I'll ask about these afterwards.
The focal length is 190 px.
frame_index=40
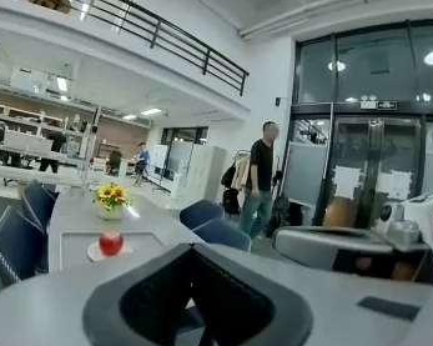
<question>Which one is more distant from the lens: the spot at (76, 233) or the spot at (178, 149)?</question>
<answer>the spot at (178, 149)</answer>
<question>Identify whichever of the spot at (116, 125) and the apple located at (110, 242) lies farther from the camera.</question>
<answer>the spot at (116, 125)</answer>
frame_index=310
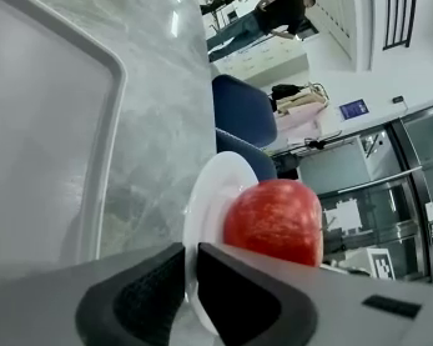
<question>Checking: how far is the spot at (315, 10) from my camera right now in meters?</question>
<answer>about 3.39 metres</answer>
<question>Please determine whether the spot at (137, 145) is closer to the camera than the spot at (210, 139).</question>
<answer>yes</answer>
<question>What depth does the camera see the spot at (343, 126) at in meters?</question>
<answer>about 2.88 metres</answer>
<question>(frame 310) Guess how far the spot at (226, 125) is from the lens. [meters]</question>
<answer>about 0.70 metres</answer>
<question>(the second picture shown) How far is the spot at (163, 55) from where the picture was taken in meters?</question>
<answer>about 0.30 metres</answer>
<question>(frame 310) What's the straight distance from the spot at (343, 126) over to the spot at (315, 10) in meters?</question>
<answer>about 3.09 metres</answer>
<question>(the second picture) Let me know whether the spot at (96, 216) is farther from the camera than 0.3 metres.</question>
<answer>no</answer>
